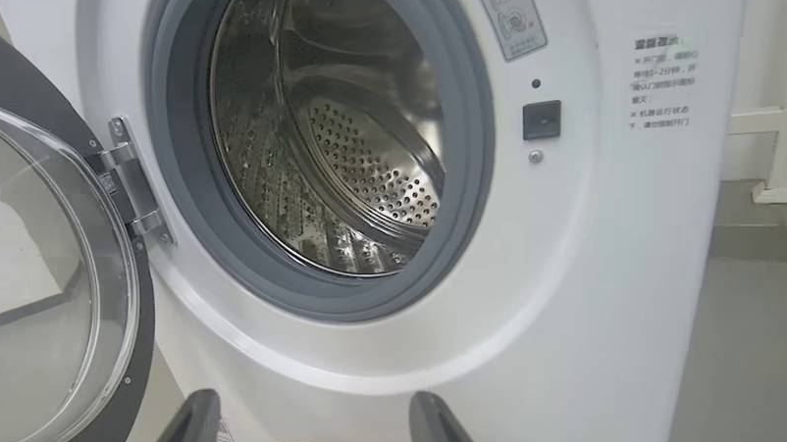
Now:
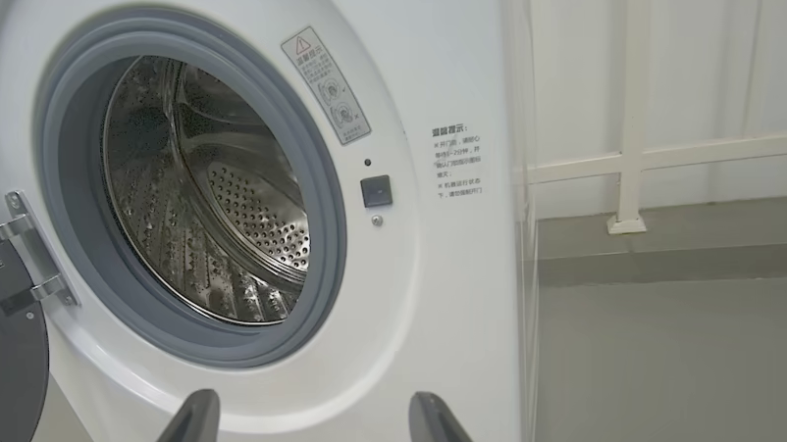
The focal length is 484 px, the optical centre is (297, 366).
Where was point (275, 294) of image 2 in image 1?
[370, 246]
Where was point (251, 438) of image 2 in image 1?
[346, 398]
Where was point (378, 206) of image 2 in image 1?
[540, 138]
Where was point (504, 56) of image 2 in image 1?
out of view
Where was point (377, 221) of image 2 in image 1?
[535, 158]
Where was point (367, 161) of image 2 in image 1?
[535, 82]
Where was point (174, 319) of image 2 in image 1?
[272, 266]
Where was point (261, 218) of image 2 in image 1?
[362, 162]
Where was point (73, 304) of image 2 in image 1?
[169, 242]
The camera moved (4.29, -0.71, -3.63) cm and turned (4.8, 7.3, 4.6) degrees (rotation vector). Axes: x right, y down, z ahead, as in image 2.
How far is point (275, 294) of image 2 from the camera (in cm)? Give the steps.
Same point in image 1: (370, 246)
Lens distortion: small
With the camera's turn undone = (370, 246) rotated by (-4.8, -7.3, -4.6) degrees = (299, 286)
Shift in x = 299 − 275 = 24 px
Pixels from centre = 299 − 297 = 2 px
Depth = (focal length × move right − pixels from centre × move ahead) ÷ shift = (484 × 4.29 − 2 × (-3.63)) ÷ 24 = (2076.36 − (-7.26)) ÷ 24 = 2083.62 ÷ 24 = 86.8 cm
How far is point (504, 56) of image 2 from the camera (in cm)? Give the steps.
Same point in image 1: out of view, so can't triangulate
Estimated depth ≈ 28.2 cm
